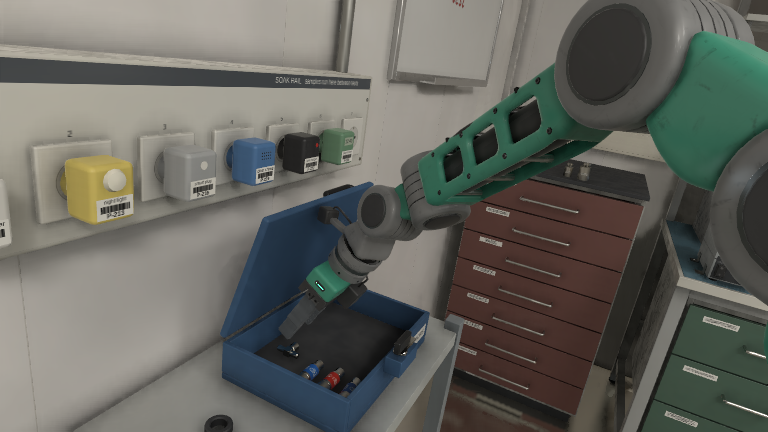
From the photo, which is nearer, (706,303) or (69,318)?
(69,318)

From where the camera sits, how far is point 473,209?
6.118 feet

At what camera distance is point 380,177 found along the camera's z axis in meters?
1.264

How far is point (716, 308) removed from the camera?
4.614 feet

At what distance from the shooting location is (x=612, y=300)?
1.708m

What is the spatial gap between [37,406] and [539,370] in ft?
5.671

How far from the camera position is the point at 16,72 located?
39.3cm

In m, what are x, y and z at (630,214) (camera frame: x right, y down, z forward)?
(0.843, -0.005, 1.619)

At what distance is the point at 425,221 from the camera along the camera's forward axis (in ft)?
1.881

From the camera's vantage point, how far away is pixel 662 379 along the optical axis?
4.929 feet

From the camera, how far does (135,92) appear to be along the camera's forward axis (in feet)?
1.616

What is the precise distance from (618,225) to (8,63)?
1.692 meters

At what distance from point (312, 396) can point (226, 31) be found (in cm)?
52.3

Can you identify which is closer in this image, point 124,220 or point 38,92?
point 38,92

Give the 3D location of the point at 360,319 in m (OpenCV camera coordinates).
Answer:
(-0.046, 0.202, 0.923)

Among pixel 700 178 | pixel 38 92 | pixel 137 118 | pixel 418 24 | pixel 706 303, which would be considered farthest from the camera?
pixel 706 303

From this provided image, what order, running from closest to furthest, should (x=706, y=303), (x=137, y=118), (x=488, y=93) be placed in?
(x=137, y=118), (x=706, y=303), (x=488, y=93)

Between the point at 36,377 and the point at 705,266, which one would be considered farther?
the point at 705,266

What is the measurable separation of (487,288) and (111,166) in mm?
1662

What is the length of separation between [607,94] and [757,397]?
1562 millimetres

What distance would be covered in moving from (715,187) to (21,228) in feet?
1.765

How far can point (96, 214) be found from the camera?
0.425 meters

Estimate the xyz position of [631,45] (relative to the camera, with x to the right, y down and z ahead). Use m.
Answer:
(0.159, -0.109, 0.304)
